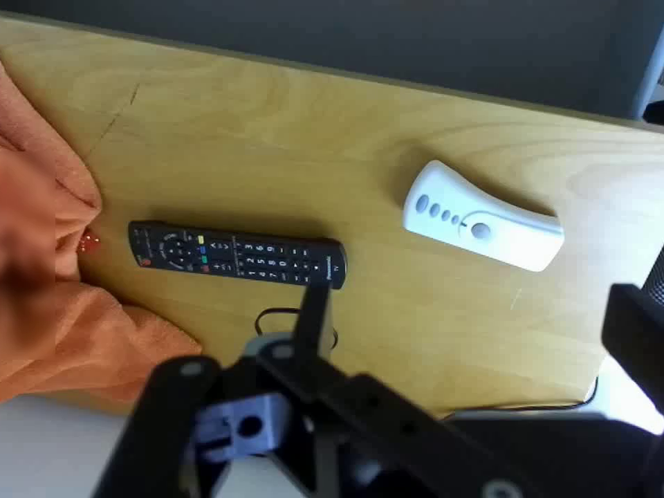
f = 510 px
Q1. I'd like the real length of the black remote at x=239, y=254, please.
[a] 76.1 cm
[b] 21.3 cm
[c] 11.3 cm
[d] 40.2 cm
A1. [b]

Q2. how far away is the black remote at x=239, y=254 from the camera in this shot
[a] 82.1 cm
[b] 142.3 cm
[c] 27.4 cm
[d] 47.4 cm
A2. [d]

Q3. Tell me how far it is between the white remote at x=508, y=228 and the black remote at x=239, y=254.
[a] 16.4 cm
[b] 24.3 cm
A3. [b]

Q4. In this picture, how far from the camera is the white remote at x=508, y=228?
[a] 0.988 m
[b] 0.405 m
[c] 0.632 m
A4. [b]

